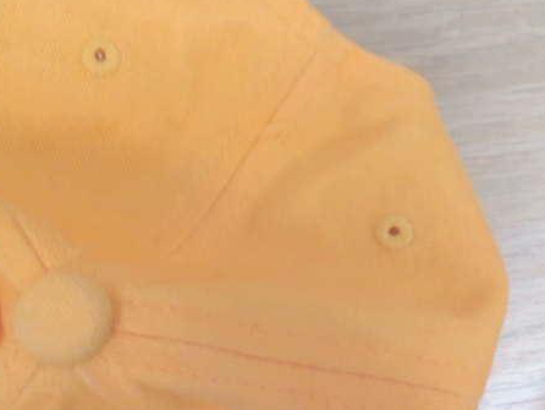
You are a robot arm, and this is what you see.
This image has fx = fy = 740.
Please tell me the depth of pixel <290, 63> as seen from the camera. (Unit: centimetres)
16.2
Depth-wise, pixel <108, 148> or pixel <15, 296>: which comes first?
pixel <15, 296>
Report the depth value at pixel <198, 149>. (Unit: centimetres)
16.0
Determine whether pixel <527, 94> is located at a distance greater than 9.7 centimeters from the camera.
yes
